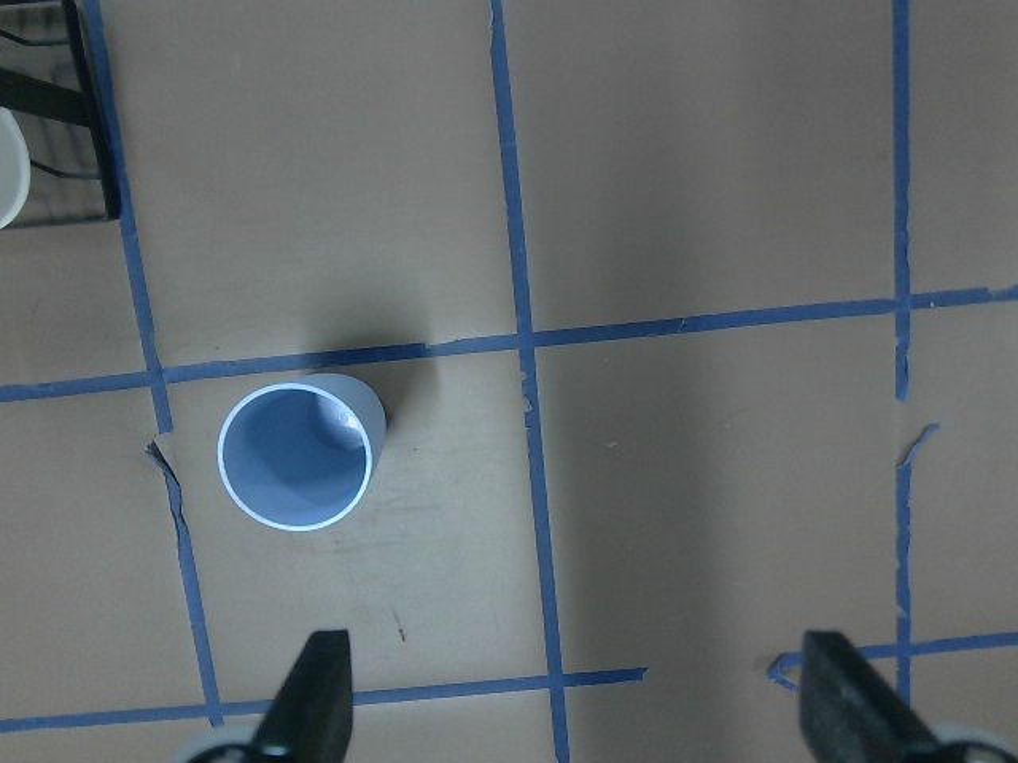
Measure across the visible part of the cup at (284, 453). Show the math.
Real size ≈ 8.4 cm
Opposite edges: (217, 453), (379, 453)
Size in the image = 379 − 217 = 162 px
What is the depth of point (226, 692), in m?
0.515
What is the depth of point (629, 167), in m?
0.453
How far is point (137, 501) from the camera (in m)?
0.491
